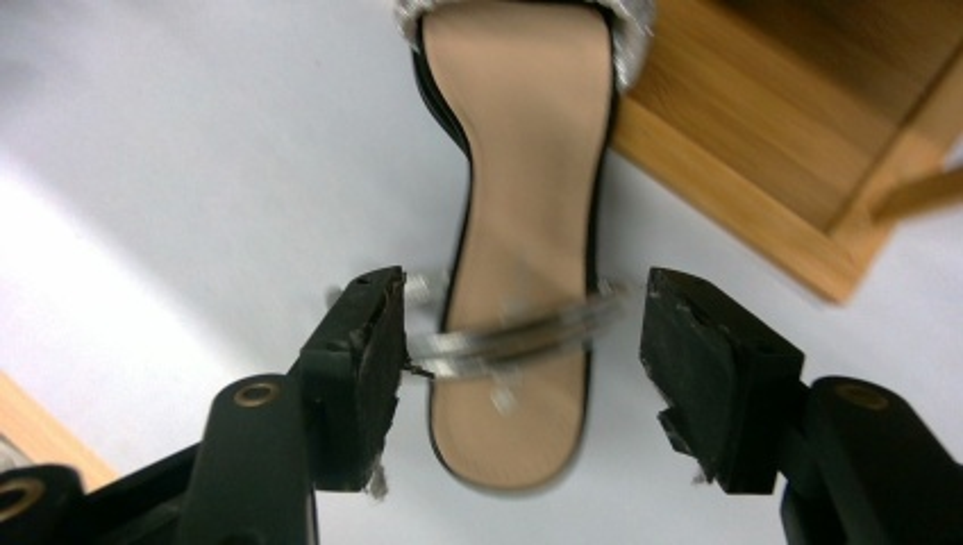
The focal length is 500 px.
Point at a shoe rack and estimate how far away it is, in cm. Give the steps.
Position in the image: (791, 114)
Endpoints: (618, 151), (948, 151)
Span in pixels = 948 − 618 = 330 px
Actual span ≈ 13.4 cm
Depth = focal length × actual span ÷ span in pixels = 500 × 13.4 ÷ 330 = 20.3 cm
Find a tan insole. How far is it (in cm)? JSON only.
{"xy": [518, 55], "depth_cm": 17.1}
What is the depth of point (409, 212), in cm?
22.1
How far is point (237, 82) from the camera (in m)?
0.232
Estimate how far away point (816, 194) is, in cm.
20.9
